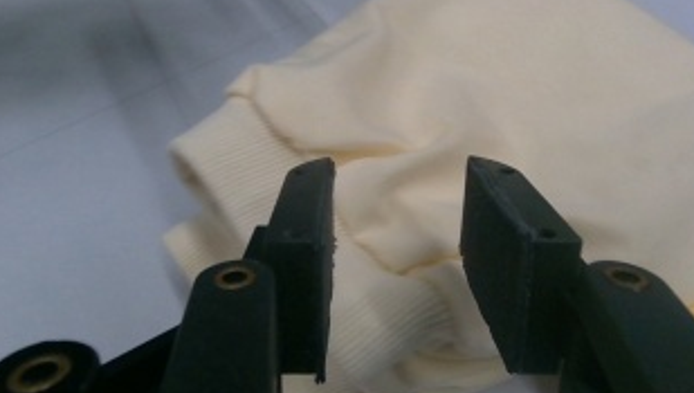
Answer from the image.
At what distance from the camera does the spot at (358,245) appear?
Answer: 6.5 in
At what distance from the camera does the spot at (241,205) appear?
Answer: 6.8 in
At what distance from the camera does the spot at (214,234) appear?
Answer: 7.6 in
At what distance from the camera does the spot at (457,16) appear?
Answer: 7.8 in
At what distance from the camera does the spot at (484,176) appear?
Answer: 3.7 in
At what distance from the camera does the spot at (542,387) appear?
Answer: 6.4 in
